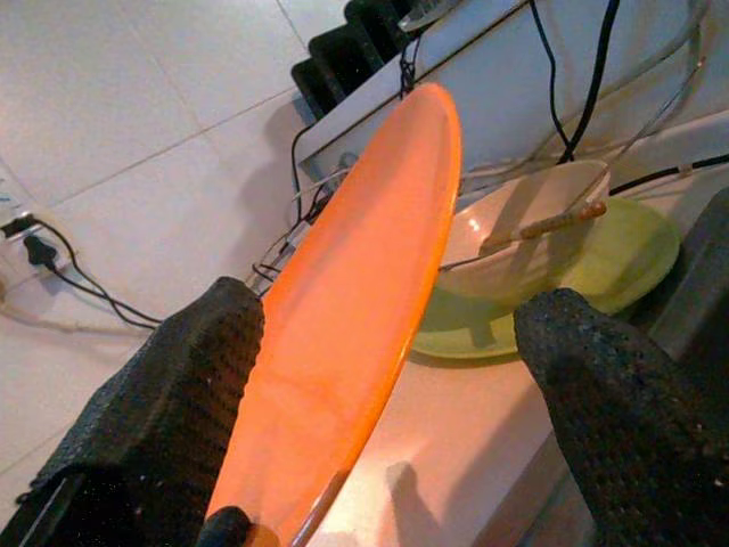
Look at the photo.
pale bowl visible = Yes.
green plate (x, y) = (592, 280)
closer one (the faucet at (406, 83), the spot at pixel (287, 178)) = Not in this picture.
